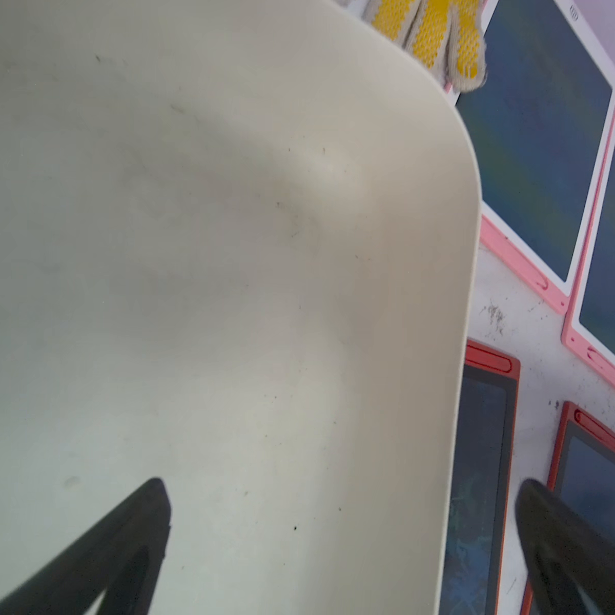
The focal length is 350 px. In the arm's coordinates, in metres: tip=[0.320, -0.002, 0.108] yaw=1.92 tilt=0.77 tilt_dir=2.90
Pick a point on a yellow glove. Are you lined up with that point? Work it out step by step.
Yellow glove: at (435, 28)
Going straight down, the gripper lands at: (263, 435)
Offset right in the image ≈ 0.108 m
Offset up in the image ≈ 0.251 m
Image right, in the arm's axes = (cos(yaw), sin(yaw)) = (cos(1.92), sin(1.92)) = (-0.342, 0.940)
Image up, in the arm's axes = (-sin(yaw), cos(yaw)) = (-0.940, -0.342)
Move = offset right × image right + offset up × image up = 0.108 × (-0.342, 0.940) + 0.251 × (-0.940, -0.342) = (-0.273, 0.016) m
Goal = tip + move = (0.320, -0.002) + (-0.273, 0.016) = (0.047, 0.014) m
Distance to move = √((-0.273)² + 0.016²) = 0.273 m
Lined up (within 0.02 m)? 0.273 ≥ 0.02, so no
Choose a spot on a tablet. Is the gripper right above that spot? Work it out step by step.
Tablet: at (537, 116)
Going straight down, the gripper lands at: (263, 435)
Offset right in the image ≈ 0.233 m
Offset up in the image ≈ 0.234 m
Image right, in the arm's axes = (cos(yaw), sin(yaw)) = (cos(1.92), sin(1.92)) = (-0.342, 0.940)
Image up, in the arm's axes = (-sin(yaw), cos(yaw)) = (-0.940, -0.342)
Move = offset right × image right + offset up × image up = 0.233 × (-0.342, 0.940) + 0.234 × (-0.940, -0.342) = (-0.300, 0.139) m
Goal = tip + move = (0.320, -0.002) + (-0.300, 0.139) = (0.020, 0.137) m
Distance to move = √((-0.300)² + 0.139²) = 0.331 m
Lined up (within 0.02 m)? 0.331 ≥ 0.02, so no
